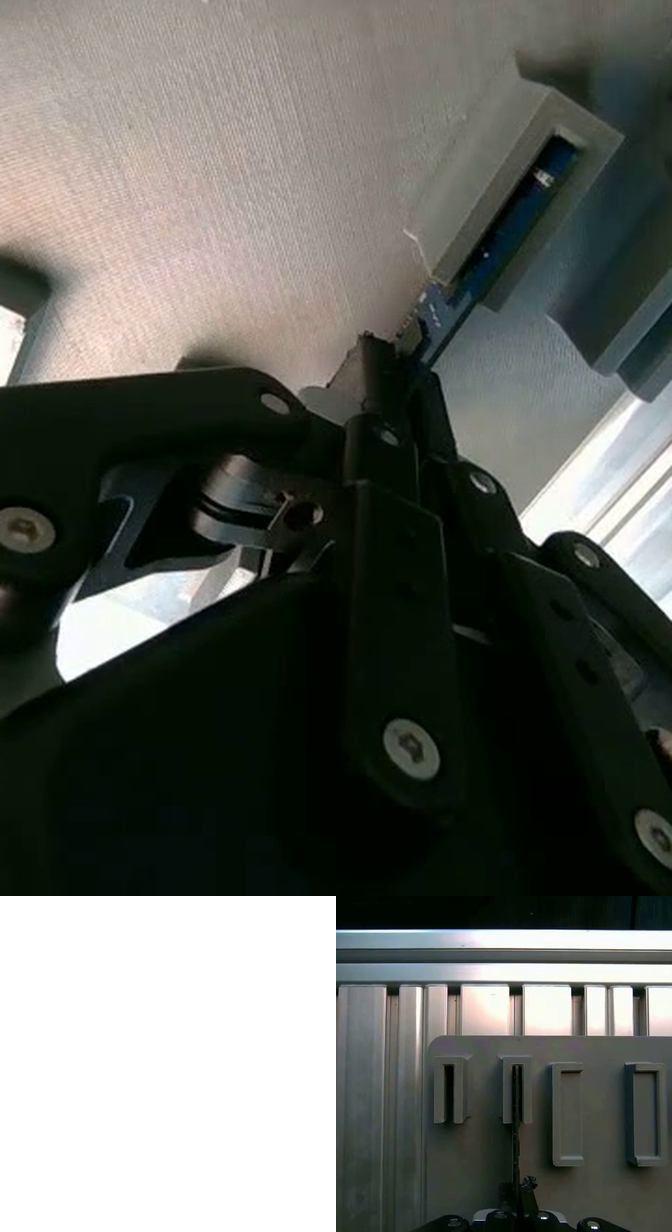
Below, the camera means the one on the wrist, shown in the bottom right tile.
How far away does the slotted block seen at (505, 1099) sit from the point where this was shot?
Somewhere near 0.151 meters.

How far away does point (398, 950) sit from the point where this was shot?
Somewhere near 0.172 meters.

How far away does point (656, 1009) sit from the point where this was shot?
Somewhere near 0.182 meters.

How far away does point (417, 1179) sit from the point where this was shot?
Somewhere near 0.168 meters.

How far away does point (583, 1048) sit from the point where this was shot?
Somewhere near 0.171 meters.

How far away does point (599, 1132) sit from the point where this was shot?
Somewhere near 0.170 meters.

